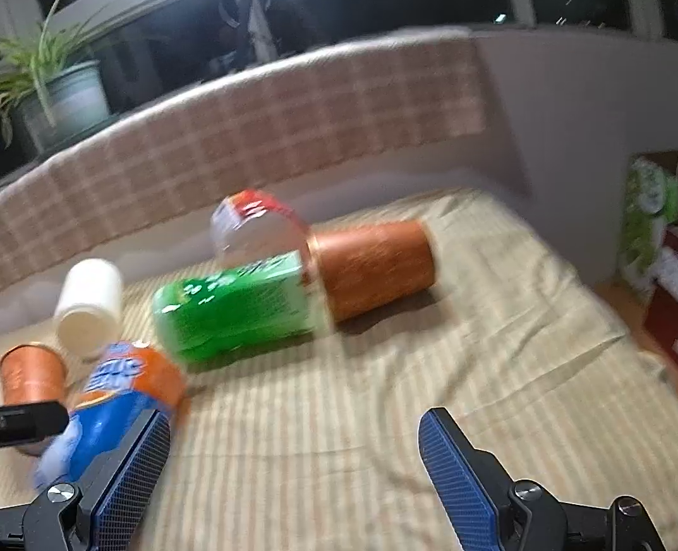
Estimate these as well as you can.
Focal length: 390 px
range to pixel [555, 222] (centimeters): 53.4
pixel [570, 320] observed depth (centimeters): 24.0
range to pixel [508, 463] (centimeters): 16.9
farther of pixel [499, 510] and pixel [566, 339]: pixel [566, 339]
